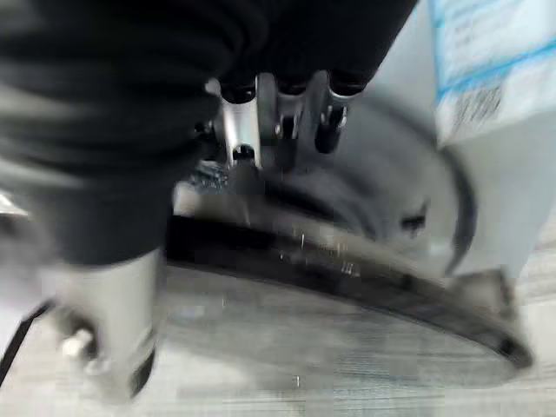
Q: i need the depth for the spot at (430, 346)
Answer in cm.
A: about 20.8 centimeters
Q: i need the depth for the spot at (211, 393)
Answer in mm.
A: about 643 millimeters
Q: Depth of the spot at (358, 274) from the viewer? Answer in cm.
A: about 13.4 centimeters
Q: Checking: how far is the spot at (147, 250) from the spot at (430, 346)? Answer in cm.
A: about 22.1 centimeters
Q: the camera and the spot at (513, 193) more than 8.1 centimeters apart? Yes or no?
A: yes
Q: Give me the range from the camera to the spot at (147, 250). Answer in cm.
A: about 7.9 centimeters
